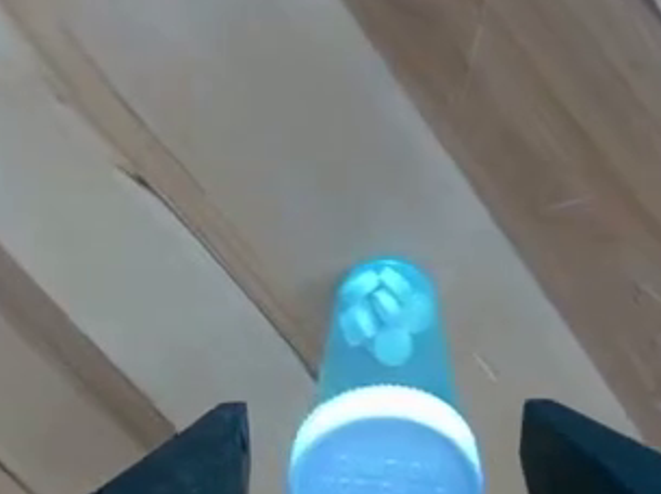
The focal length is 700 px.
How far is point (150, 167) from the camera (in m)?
0.141
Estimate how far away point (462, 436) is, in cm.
8.9
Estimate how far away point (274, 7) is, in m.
0.127
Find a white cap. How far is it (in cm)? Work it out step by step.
Location: (386, 482)
Edges: (289, 474), (480, 474)
Apparent span = 480 - 289 = 191 px
Real span ≈ 2.5 cm
Distance from the camera = focal length * real span / apparent span = 700 * 2.5 / 191 = 9.2 cm
